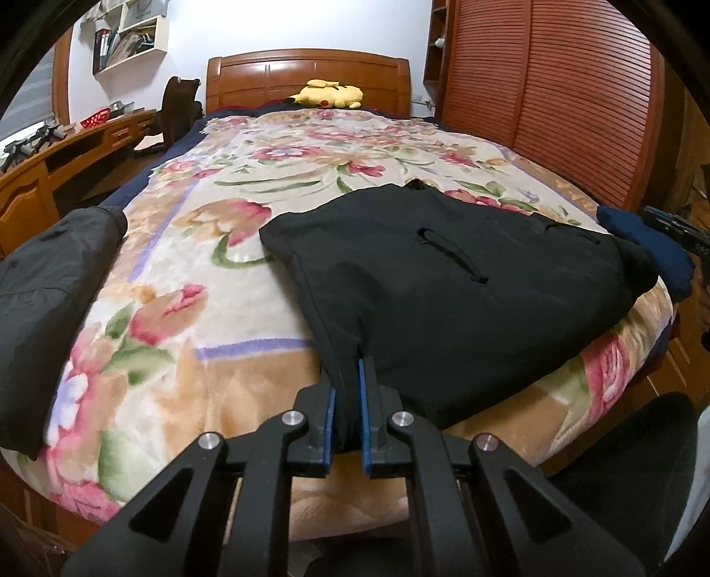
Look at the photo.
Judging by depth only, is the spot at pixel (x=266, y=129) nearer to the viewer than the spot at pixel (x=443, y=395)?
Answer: No
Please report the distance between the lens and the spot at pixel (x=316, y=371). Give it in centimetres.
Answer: 16.3 cm
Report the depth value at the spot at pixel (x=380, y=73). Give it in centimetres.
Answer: 149.6 cm
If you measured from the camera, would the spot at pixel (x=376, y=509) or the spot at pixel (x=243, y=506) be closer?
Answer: The spot at pixel (x=243, y=506)
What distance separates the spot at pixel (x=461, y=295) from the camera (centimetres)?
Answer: 16.1 cm
